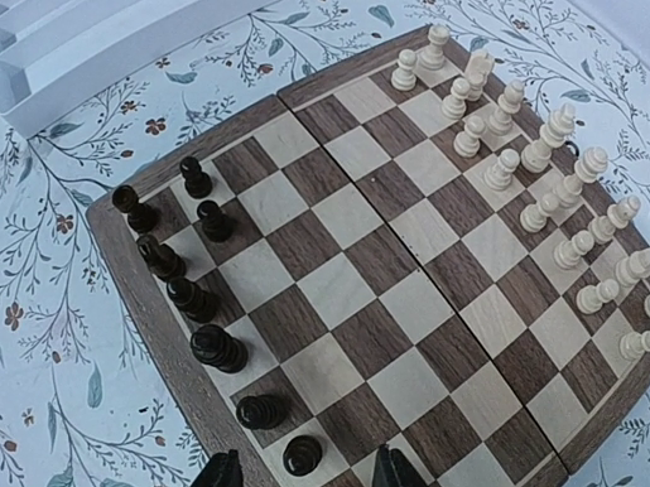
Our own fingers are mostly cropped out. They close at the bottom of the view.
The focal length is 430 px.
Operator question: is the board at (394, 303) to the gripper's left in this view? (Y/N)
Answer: N
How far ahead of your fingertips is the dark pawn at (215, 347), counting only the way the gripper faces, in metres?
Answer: 0.067 metres
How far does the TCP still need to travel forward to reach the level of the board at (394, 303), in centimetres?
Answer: 11.8 centimetres
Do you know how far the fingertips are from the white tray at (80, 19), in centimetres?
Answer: 41.7 centimetres
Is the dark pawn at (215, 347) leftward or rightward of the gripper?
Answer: left
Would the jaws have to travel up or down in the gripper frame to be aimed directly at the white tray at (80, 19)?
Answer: up
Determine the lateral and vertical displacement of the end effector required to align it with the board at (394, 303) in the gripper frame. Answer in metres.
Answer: 0.047 metres to the right / 0.028 metres down
